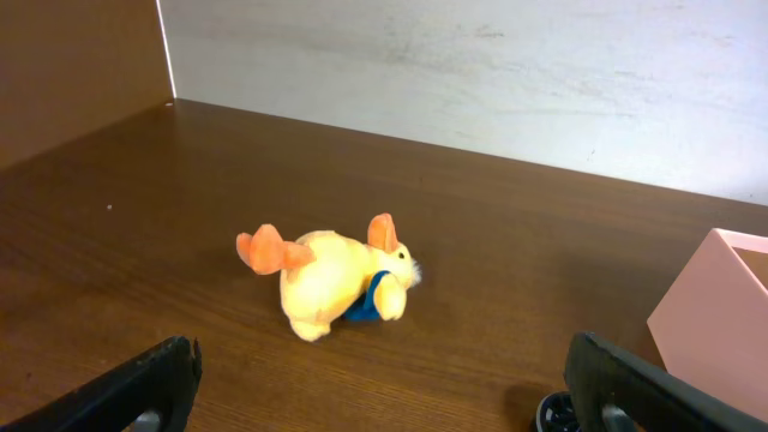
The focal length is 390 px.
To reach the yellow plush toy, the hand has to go left.
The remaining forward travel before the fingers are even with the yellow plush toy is 161 millimetres.
